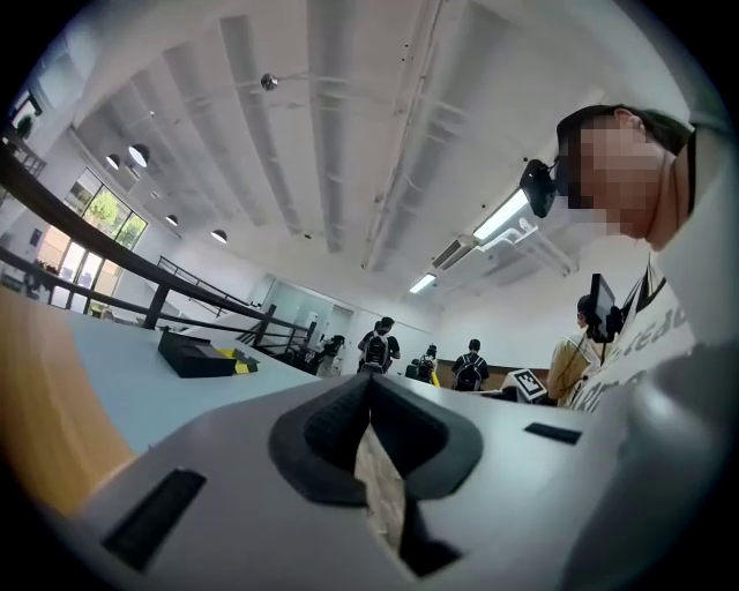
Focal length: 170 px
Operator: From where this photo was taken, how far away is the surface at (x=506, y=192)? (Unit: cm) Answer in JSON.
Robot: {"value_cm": 176.8}
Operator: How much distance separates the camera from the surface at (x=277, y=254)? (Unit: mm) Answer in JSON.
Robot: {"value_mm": 5259}
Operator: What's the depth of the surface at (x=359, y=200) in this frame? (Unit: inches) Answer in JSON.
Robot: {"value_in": 126.0}
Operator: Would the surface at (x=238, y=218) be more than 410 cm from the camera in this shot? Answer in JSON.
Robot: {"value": true}
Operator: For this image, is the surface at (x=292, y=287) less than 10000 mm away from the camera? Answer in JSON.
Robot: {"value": true}
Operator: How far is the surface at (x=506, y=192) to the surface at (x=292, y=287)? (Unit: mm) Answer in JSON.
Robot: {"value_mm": 6689}
